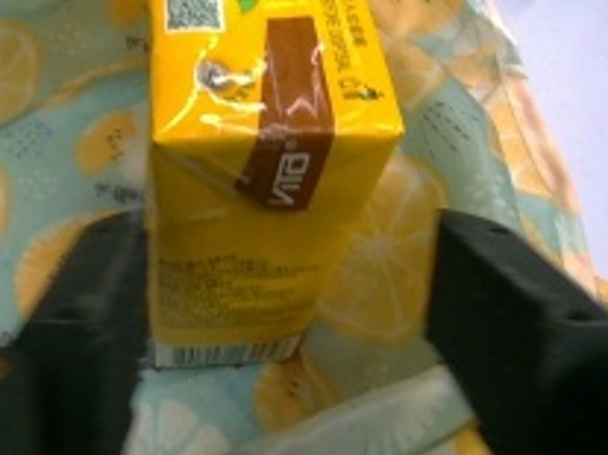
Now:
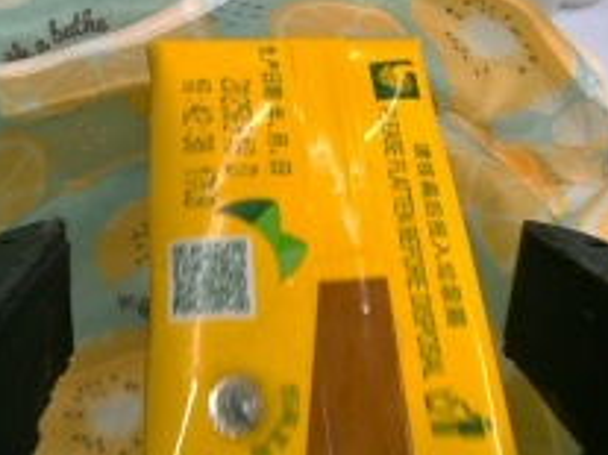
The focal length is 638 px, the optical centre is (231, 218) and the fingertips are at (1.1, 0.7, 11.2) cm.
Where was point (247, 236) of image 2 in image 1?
out of view
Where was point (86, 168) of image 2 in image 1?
[69, 76]
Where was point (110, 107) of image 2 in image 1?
[94, 12]
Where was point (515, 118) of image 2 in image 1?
[423, 41]
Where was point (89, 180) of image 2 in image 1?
[69, 94]
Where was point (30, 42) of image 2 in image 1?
out of view
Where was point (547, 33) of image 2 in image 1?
out of view
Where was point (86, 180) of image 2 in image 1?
[66, 94]
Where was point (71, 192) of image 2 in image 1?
[53, 106]
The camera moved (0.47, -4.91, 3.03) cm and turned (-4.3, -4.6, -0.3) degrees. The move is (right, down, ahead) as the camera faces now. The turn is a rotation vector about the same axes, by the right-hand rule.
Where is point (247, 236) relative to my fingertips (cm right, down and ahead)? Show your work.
Match in image 1: out of view, so can't triangulate
Depth ≈ 7.6 cm
Right of the camera = (x - centre x) · depth / focal length = (247 - 231) · 7.6 / 638 = 0.2 cm
Down from the camera = (y - centre y) · depth / focal length = (236 - 218) · 7.6 / 638 = 0.2 cm
Offset = (right, down, depth) - fingertips = (0.2, 0.2, 7.6) - (1.1, 0.7, 11.2) = (-0.9, -0.5, -3.6) cm
If I closed now, would that point be between the fingertips? maybe
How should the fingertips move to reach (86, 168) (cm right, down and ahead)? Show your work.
Match in image 1: (69, 76)
Lens distortion: small
Corrected for the turn = (69, 76) rotated by (4.3, 4.6, 0.3) degrees = (121, 27)
Disparity in y = 27 - 168 = -141 px
Pixels from centre = 27 - 218 = -191 px
Depth = (focal length · move down - pixels from centre · move ahead) / disparity = (638 · (-4.91) - (-191) · 3.03) / (-141) = (-3132.58 - (-578.73)) / (-141) = -2553.85 / (-141) = 18.1 cm
Right of the camera = (x - centre x) · depth / focal length = (86 - 231) · 18.1 / 638 = -4.1 cm
Down from the camera = (y - centre y) · depth / focal length = (168 - 218) · 18.1 / 638 = -1.4 cm
Offset = (right, down, depth) - fingertips = (-4.1, -1.4, 18.1) - (1.1, 0.7, 11.2) = (-5.2, -2.1, 6.9) cm
If I closed now, would that point be between the fingertips? no
